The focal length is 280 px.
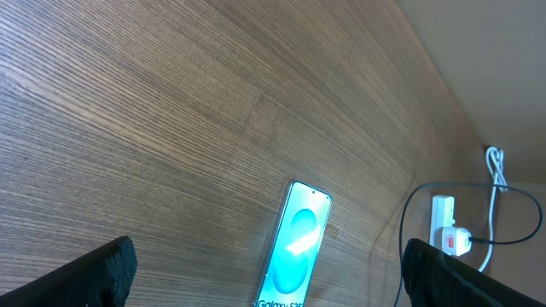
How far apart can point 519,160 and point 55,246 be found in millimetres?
1014

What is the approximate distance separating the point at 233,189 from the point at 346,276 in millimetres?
224

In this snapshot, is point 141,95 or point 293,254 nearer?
point 141,95

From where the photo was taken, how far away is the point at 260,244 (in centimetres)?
28.8

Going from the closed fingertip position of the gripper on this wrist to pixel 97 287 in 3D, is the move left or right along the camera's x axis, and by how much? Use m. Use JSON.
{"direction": "left", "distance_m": 0.047}

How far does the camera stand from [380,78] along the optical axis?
16.61 inches

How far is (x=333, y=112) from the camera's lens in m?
0.356

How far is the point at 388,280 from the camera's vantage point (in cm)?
44.8

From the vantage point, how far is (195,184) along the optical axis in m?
0.243

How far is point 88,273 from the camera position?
7.1cm

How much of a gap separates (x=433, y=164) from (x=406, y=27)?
0.266 metres

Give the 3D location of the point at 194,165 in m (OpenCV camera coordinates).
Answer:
(-0.068, 0.010, 0.242)

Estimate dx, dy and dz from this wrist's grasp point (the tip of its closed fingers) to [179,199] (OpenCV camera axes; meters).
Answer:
(-0.078, 0.004, 0.138)

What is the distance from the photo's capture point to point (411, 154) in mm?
489

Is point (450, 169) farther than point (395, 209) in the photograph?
Yes

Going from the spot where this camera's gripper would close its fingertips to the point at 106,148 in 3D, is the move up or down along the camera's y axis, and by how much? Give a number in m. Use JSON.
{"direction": "up", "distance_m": 0.038}

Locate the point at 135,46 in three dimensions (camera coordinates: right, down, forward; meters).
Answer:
(-0.106, -0.083, 0.210)

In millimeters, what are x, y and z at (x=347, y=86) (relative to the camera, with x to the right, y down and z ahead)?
(100, -92, 373)

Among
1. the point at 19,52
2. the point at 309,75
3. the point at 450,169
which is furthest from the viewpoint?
the point at 450,169

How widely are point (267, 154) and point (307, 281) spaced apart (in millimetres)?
156

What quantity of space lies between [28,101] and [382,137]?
0.414m

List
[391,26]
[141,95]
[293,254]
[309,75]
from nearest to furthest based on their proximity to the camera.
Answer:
1. [141,95]
2. [293,254]
3. [309,75]
4. [391,26]

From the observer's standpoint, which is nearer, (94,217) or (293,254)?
(94,217)

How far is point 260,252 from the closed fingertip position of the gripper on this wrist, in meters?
0.205

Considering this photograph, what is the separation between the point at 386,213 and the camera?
44.1 centimetres

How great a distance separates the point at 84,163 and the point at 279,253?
0.654 ft

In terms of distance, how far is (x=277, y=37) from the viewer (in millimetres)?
297
